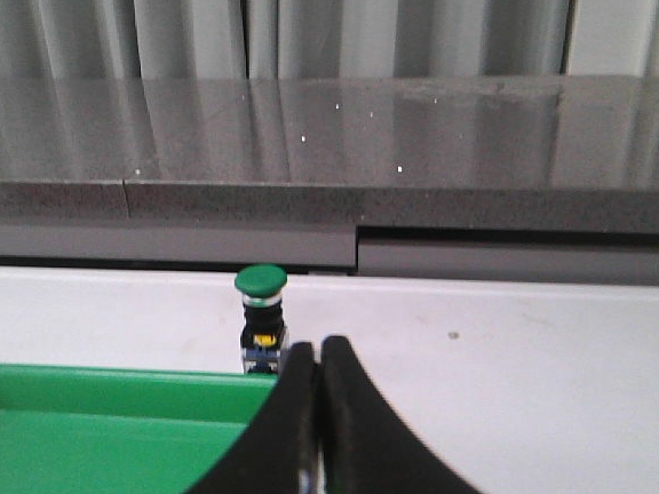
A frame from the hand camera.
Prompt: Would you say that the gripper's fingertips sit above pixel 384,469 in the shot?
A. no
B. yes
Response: B. yes

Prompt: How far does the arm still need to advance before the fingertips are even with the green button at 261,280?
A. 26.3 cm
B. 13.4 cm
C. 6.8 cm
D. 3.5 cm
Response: A. 26.3 cm

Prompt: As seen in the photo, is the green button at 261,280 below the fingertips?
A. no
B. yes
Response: A. no

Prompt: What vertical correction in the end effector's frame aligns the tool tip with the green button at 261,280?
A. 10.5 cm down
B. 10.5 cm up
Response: A. 10.5 cm down

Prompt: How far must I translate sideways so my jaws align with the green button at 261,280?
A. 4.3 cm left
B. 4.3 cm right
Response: A. 4.3 cm left

